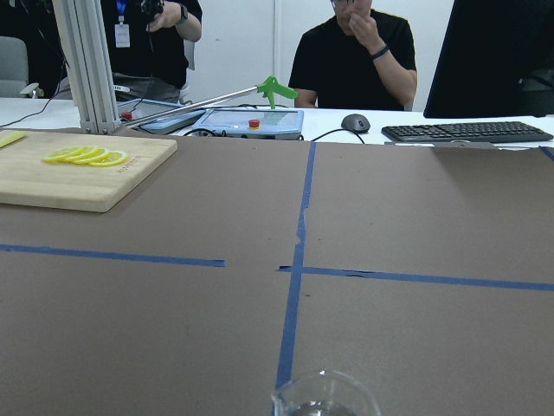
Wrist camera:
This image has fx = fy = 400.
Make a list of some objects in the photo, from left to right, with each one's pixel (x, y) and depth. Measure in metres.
1. yellow knife: [13, 136]; 0.669 m
2. wooden cutting board: [25, 179]; 0.531 m
3. yellow lemon slice: [59, 155]; 0.591 m
4. yellow lemon slice: [88, 151]; 0.599 m
5. yellow lemon slice: [102, 152]; 0.601 m
6. yellow lemon slice: [114, 158]; 0.594 m
7. white id badge: [122, 37]; 1.595 m
8. green grabber tool: [271, 87]; 1.275 m
9. black computer mouse: [357, 123]; 1.155 m
10. black keyboard: [491, 132]; 1.099 m
11. black computer monitor: [496, 59]; 0.724 m

